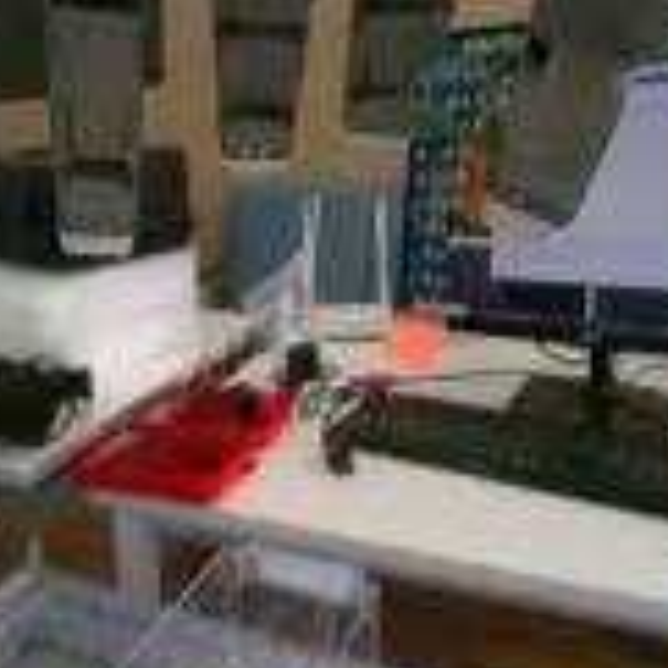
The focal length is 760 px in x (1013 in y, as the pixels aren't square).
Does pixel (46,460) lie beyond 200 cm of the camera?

no

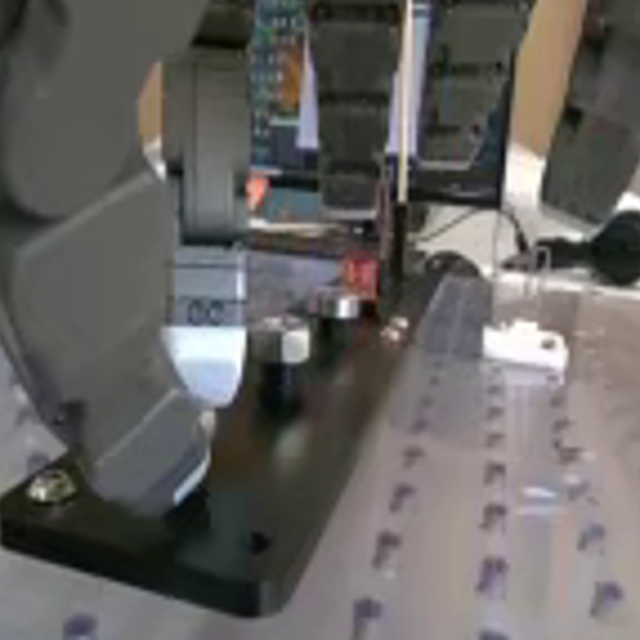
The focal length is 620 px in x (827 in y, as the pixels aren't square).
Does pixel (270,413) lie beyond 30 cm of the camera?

no

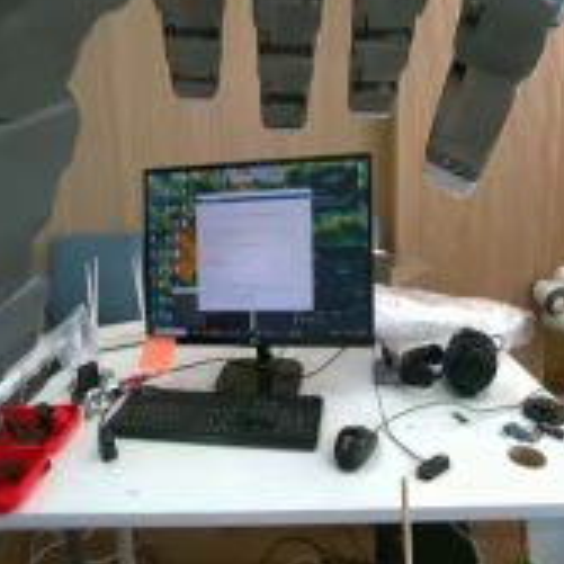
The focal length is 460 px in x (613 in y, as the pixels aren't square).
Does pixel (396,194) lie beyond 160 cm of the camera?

yes

